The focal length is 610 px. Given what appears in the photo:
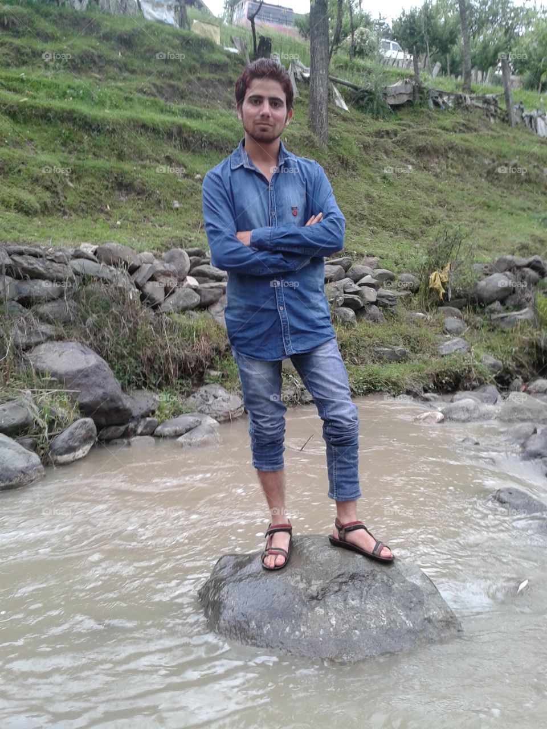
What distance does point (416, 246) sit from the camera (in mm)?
10328

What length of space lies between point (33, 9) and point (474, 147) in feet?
34.3

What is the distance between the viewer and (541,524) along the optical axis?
330 centimetres

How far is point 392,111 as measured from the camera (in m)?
15.9

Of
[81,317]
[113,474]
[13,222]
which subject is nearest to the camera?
[113,474]

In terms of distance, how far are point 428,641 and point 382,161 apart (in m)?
12.5

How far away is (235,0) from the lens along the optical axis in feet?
93.8

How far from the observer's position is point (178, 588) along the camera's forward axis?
2650 millimetres

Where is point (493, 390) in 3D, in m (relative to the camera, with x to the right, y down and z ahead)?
(2.43, 0.29, 6.68)

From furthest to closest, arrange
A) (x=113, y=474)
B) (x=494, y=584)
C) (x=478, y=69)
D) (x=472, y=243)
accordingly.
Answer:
(x=478, y=69) > (x=472, y=243) > (x=113, y=474) > (x=494, y=584)

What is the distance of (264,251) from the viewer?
7.62 ft

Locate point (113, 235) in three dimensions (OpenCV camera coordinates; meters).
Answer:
(-2.02, -1.63, 7.64)

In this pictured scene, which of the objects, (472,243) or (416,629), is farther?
(472,243)

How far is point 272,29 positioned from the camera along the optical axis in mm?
25484

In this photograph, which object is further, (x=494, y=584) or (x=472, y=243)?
(x=472, y=243)

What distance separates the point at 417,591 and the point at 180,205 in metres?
7.84

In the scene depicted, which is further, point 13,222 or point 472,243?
point 472,243

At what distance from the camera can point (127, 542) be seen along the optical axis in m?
3.16

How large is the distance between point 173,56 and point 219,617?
13195 millimetres

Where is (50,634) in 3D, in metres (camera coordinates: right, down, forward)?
(-0.84, 1.02, 2.28)

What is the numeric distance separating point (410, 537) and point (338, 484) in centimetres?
91

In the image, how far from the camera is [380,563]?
7.94ft

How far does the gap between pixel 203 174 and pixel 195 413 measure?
568cm
